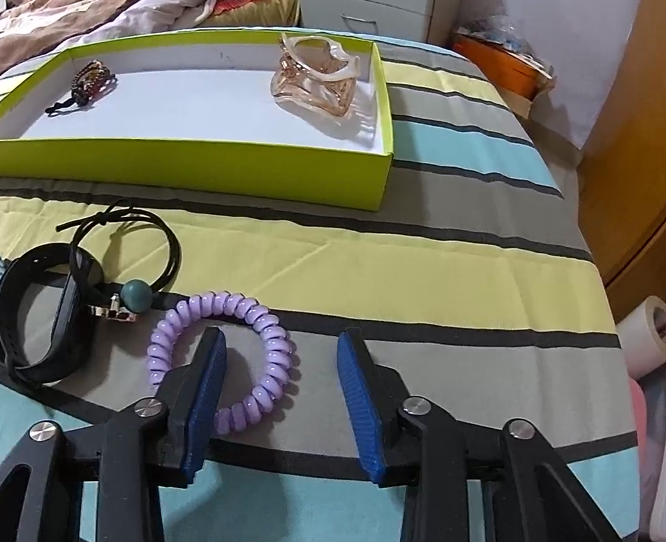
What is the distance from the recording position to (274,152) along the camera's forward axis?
0.464 ft

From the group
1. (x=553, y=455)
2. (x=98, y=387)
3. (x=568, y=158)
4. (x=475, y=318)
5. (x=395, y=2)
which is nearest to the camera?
(x=553, y=455)

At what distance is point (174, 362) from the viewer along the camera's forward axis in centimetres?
11.7

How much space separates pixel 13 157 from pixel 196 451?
20.2cm

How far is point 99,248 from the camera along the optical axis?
0.139 metres

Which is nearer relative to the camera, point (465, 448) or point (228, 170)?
point (465, 448)

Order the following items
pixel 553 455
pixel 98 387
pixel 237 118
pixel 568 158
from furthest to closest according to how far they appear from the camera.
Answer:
pixel 568 158 → pixel 237 118 → pixel 98 387 → pixel 553 455

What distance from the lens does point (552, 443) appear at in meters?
0.113

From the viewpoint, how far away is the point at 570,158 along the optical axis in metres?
1.142

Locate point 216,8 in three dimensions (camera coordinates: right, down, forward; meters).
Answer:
(-0.267, -0.656, 0.688)

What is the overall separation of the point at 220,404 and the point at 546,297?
0.149 metres

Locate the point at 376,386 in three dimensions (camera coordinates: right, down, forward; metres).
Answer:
(0.012, 0.030, 0.091)

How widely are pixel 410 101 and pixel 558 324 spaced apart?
0.182 meters

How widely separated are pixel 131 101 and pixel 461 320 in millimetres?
251

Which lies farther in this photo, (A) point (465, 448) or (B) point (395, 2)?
(B) point (395, 2)

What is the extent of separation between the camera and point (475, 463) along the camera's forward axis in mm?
70

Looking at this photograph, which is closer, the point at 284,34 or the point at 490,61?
the point at 284,34

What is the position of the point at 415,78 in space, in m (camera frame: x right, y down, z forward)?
(0.075, -0.158, 0.266)

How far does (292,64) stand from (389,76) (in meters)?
0.099

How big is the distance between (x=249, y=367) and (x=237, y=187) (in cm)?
8.4

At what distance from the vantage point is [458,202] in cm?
18.0

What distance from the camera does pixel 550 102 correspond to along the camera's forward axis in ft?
3.463

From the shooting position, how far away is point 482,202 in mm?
183
